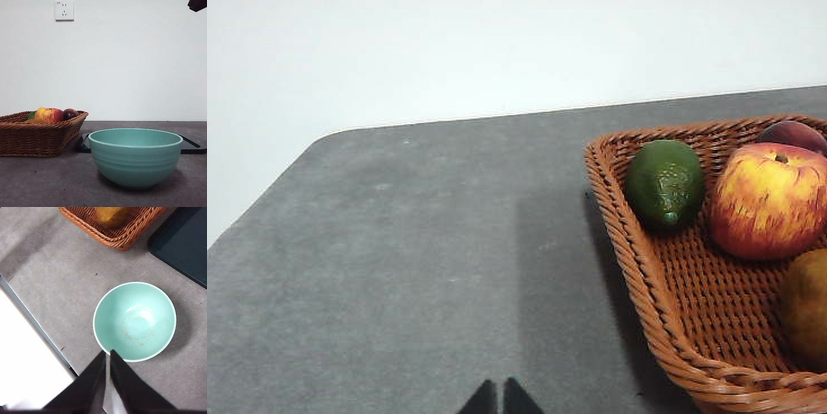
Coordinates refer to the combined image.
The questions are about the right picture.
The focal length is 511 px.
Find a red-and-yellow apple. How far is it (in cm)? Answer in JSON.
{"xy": [769, 198], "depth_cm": 29.9}
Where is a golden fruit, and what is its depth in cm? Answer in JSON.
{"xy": [818, 307], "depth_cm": 23.7}
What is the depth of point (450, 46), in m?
0.649
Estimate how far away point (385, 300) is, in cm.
35.8
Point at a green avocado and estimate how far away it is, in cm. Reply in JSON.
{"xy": [664, 182], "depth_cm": 35.0}
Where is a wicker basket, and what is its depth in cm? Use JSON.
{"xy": [662, 287], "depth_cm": 25.0}
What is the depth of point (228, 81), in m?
0.672
